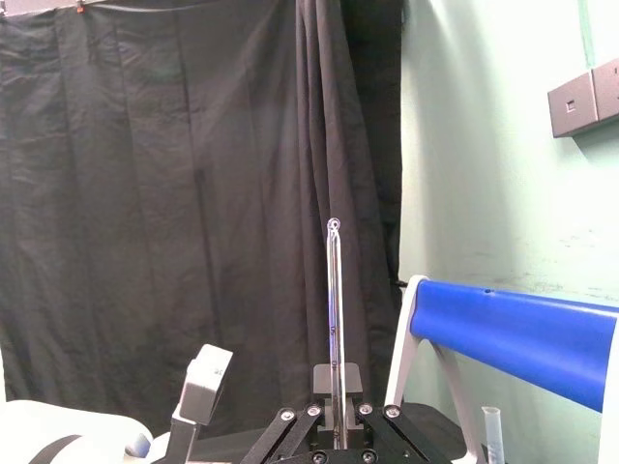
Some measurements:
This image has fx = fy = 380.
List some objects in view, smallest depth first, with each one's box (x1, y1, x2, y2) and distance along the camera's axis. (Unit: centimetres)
blue and white chair: [385, 276, 619, 464], 27.2 cm
blue and white chair: [0, 353, 153, 464], 35.1 cm
clear plastic tube: [482, 406, 505, 464], 41.4 cm
gray wall socket: [548, 72, 599, 137], 63.7 cm
black curtain: [341, 0, 403, 311], 115.6 cm
black curtain: [0, 0, 397, 434], 117.2 cm

